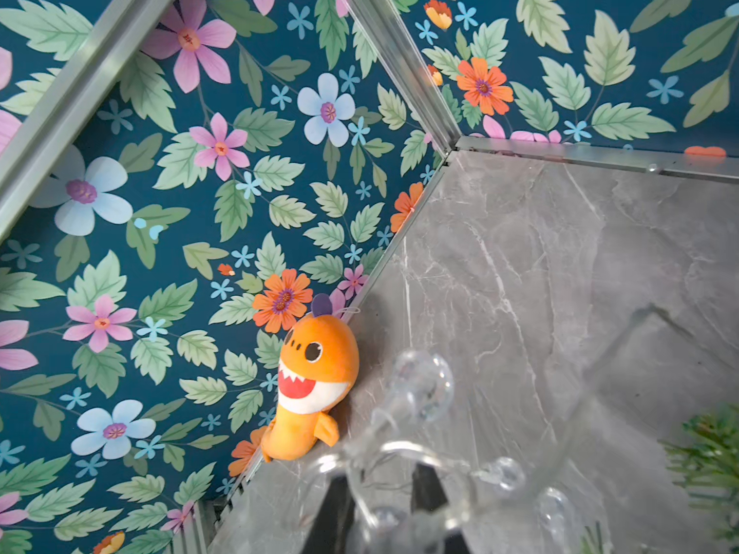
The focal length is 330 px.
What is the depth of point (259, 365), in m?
0.544
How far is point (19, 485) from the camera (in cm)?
40.5
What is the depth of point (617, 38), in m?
0.291
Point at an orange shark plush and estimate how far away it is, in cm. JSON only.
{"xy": [317, 376], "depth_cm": 39.3}
